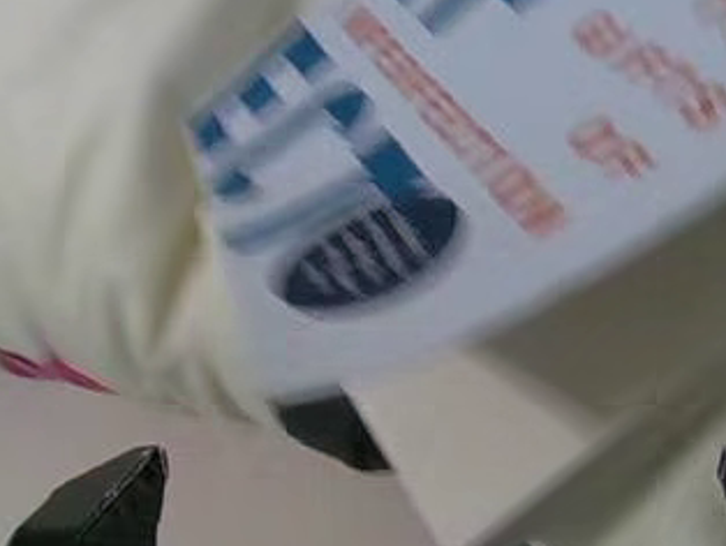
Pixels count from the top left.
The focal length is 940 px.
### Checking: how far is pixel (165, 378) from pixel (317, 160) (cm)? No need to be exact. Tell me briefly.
The segment joining pixel (165, 378) and pixel (317, 160) has a length of 14 cm.

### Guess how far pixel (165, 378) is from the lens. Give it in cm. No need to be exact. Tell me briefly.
Pixel (165, 378) appears at a camera distance of 31 cm.

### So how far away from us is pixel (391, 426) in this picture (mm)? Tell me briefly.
The camera is separated from pixel (391, 426) by 178 mm.

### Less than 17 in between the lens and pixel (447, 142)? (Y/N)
Y

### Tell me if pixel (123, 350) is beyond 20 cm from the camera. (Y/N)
Y

